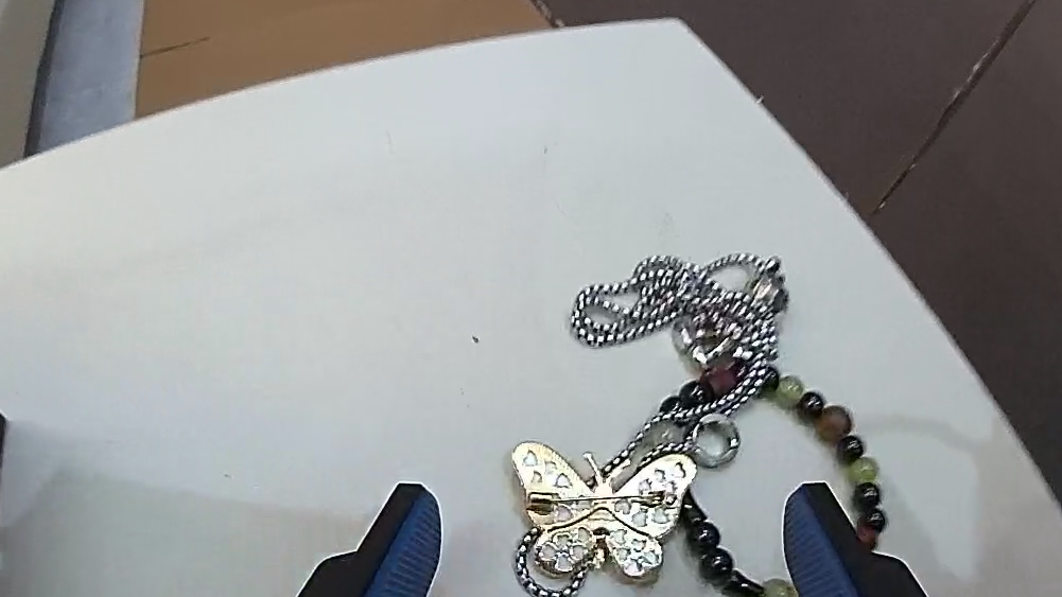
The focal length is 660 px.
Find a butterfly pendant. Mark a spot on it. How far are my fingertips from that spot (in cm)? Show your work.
Where the fingertips would meet: pixel (606, 494), depth ~ 13.1 cm
Butterfly pendant: pixel (576, 515), depth ~ 14.2 cm
Forward = object depth - fingertip depth = 14.2 - 13.1 = 1.1 cm
Right of the fingertips ~ -0.7 cm
Down from the fingertips ~ 0.8 cm
Distance = sqrt(forward**2 + right**2 + down**2) = sqrt(1.1**2 + (-0.7)**2 + 0.8**2) = 1.5 cm
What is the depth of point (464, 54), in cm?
22.1
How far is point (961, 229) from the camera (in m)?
0.53
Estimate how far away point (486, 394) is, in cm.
15.4
